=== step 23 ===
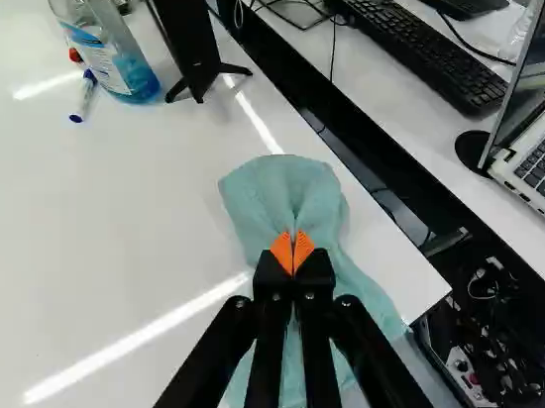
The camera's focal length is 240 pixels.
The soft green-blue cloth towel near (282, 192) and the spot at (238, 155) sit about 15 cm from each other.
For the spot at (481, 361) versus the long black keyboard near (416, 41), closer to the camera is the long black keyboard near (416, 41).
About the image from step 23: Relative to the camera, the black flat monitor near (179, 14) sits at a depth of 26 cm.
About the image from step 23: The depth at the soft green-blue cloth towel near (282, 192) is 22 cm.
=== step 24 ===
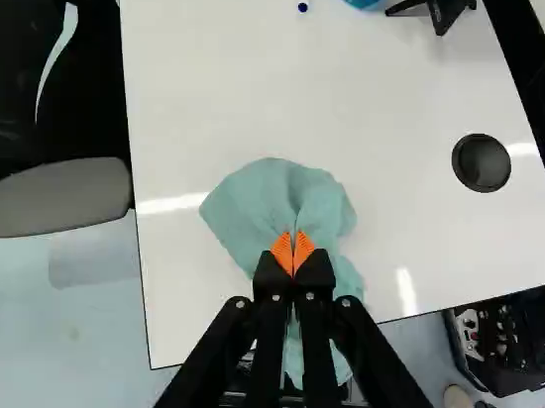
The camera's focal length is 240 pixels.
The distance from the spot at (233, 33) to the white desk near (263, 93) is 12 cm.
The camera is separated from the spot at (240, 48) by 37 cm.
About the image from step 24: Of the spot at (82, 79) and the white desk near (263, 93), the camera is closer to the white desk near (263, 93).
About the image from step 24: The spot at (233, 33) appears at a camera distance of 38 cm.
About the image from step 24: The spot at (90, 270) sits 115 cm from the camera.
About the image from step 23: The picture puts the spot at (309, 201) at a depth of 22 cm.
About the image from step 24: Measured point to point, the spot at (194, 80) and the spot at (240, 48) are 9 cm apart.
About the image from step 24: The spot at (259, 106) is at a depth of 36 cm.
